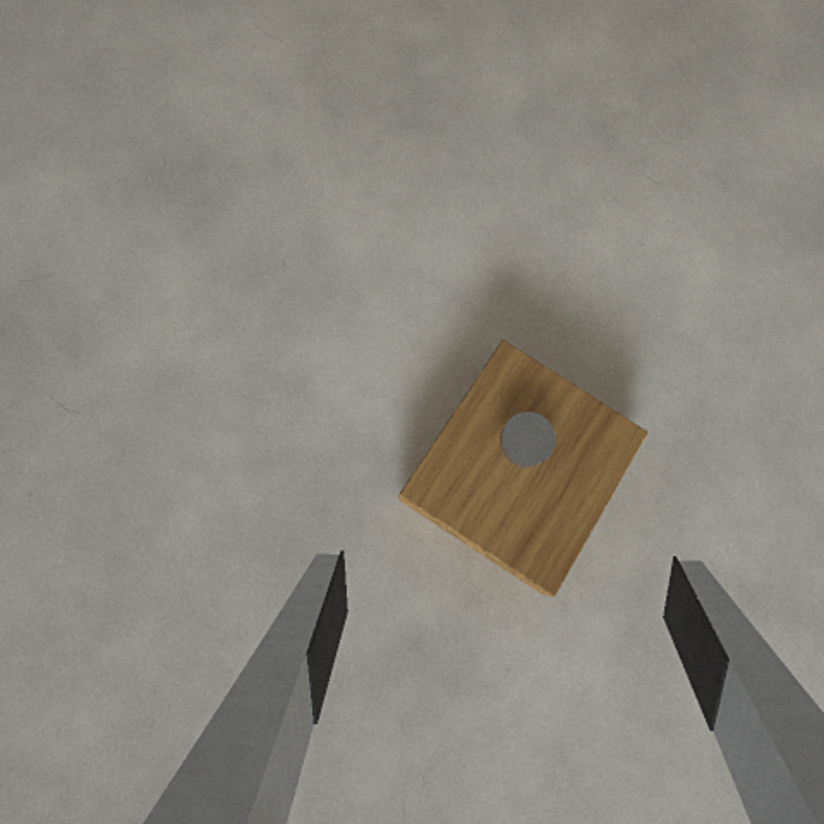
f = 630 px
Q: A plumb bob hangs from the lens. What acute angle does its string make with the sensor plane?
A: 76 deg.
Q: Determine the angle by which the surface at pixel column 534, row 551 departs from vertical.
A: 90 deg.
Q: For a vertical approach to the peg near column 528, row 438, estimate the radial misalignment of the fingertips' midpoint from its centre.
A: 50 mm.
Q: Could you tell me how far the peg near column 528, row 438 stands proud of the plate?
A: 6 mm.
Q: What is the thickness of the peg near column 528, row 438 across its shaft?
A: 19 mm.
